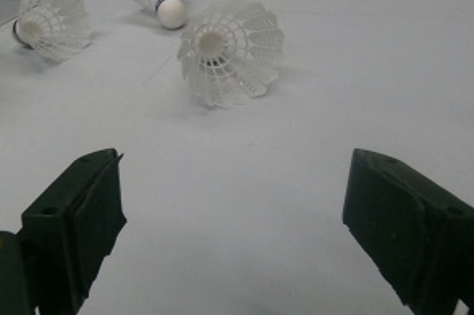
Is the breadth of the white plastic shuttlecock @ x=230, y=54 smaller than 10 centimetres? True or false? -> true
